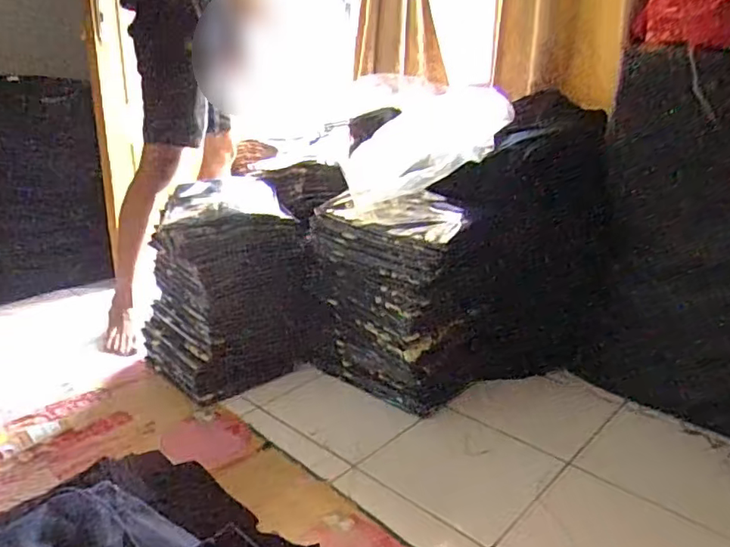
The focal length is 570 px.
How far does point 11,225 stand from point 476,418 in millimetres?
1798

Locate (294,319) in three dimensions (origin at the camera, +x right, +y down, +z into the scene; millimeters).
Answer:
(-169, 112, 1363)

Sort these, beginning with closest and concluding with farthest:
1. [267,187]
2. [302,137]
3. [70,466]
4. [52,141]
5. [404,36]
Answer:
[70,466], [267,187], [404,36], [52,141], [302,137]

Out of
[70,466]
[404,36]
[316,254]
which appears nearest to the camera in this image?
[70,466]

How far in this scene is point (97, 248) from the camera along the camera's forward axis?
216.6cm

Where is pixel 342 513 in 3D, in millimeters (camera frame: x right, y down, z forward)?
(-40, 419, 993)

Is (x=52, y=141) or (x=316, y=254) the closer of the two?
(x=316, y=254)

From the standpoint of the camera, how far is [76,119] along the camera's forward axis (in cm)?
202.5

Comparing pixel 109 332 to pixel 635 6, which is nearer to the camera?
pixel 635 6

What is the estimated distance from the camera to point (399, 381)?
1.25 meters

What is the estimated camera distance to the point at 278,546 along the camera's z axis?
89.0 cm

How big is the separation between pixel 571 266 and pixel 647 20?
0.51m

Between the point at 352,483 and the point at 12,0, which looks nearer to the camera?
the point at 352,483

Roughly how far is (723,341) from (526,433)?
40.4cm

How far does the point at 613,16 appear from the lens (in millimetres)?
1192

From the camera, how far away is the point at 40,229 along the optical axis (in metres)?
2.10

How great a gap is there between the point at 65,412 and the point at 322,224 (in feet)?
2.35

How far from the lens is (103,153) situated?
5.901 ft

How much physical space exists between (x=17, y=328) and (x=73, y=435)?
2.131 ft

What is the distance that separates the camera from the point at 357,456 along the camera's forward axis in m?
1.13

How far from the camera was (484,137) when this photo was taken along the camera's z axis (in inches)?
53.41

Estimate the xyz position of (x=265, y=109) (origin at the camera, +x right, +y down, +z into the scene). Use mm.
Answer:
(-482, -798, 2753)

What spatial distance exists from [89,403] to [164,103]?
789mm
